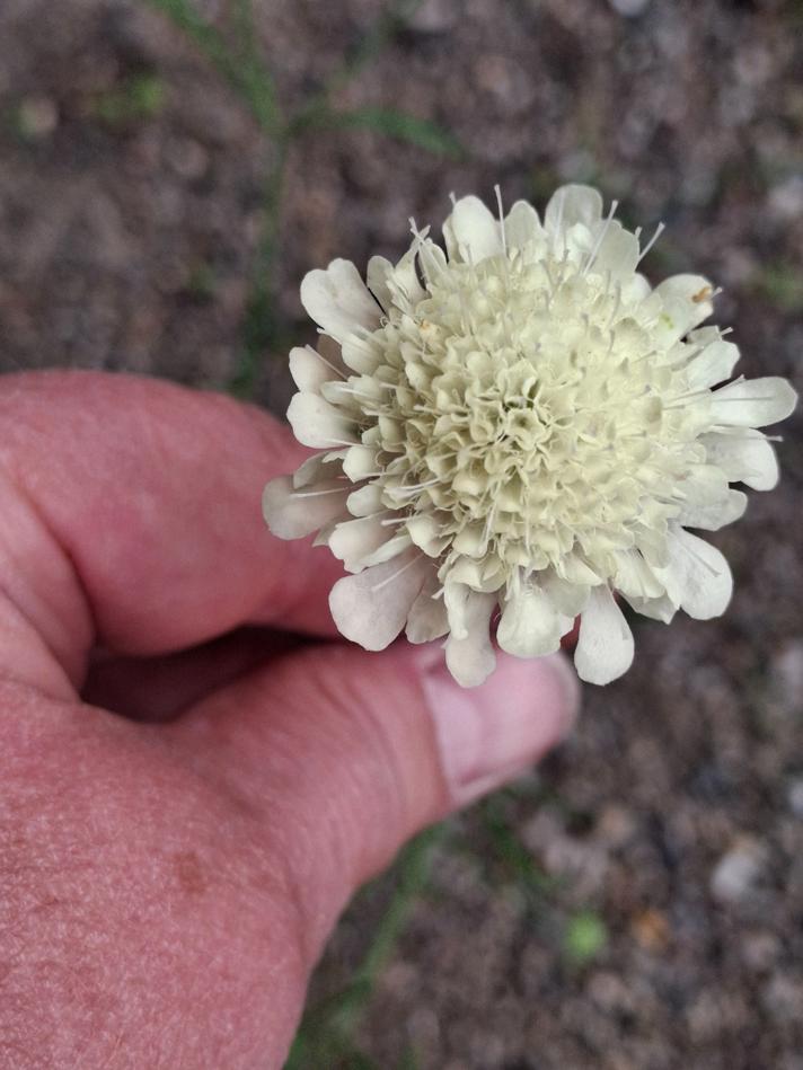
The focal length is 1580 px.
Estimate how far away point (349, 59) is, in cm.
32.1
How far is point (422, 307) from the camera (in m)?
0.202
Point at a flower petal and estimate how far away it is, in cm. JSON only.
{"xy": [378, 600], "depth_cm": 20.6}
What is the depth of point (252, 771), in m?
0.233
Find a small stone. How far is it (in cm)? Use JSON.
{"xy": [739, 870], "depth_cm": 30.7}
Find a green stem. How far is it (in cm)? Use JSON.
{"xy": [262, 285], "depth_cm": 30.8}
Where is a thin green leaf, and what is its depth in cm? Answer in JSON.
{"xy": [398, 129], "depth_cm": 31.0}
